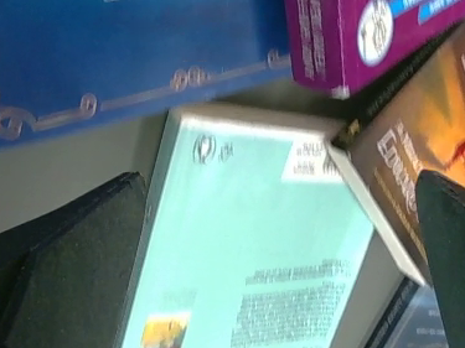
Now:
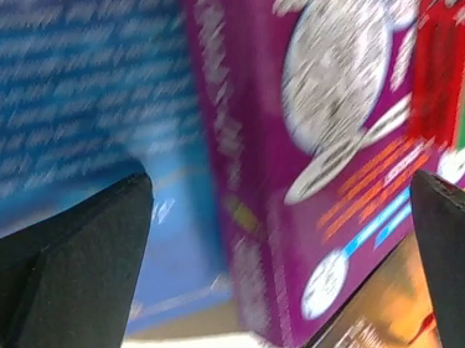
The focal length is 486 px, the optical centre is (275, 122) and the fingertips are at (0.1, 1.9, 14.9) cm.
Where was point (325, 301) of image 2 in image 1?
[376, 52]
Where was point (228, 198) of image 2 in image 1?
out of view
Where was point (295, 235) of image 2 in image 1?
out of view
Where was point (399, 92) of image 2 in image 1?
out of view
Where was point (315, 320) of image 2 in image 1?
[368, 67]
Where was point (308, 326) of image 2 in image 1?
[362, 69]
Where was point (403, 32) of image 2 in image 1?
out of view
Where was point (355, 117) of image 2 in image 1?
out of view
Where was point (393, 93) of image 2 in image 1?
out of view
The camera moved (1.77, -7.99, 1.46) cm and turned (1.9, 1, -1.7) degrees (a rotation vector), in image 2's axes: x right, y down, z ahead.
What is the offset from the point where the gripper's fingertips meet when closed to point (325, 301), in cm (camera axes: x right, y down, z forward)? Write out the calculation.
In image 1: (376, 52)
Lens distortion: small
With the camera's turn undone = (376, 52) rotated by (-1.9, -1, 1.7) degrees = (369, 71)
Shift in y = 71 − 301 = -230 px
Pixels from centre = 71 − 122 = -51 px
Depth = (focal length × move down − pixels from centre × move ahead) ÷ shift = (486 × (-7.99) − (-51) × 1.46) ÷ (-230) = (-3883.14 − (-74.46)) ÷ (-230) = -3808.68 ÷ (-230) = 16.6 cm
Right of the camera = (x − centre x) × depth ÷ focal length = (325 − 275) × 16.6 ÷ 486 = 1.7 cm
Down from the camera = (y − centre y) × depth ÷ focal length = (301 − 122) × 16.6 ÷ 486 = 6.1 cm
From the fingertips = (right, down, depth) − fingertips = (1.7, 6.1, 16.6) − (0.1, 1.9, 14.9) = (1.6, 4.2, 1.7) cm
Between the fingers? no
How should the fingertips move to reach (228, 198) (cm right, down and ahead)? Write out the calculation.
In image 1: out of view, so can't triangulate
Estimated depth ≈ 13.9 cm
Right of the camera = (x − centre x) × depth ÷ focal length = (228 − 275) × 13.9 ÷ 486 = -1.3 cm
Down from the camera = (y − centre y) × depth ÷ focal length = (198 − 122) × 13.9 ÷ 486 = 2.2 cm
From the fingertips = (right, down, depth) − fingertips = (-1.3, 2.2, 13.9) − (0.1, 1.9, 14.9) = (-1.4, 0.3, -1.0) cm
Between the fingers? yes
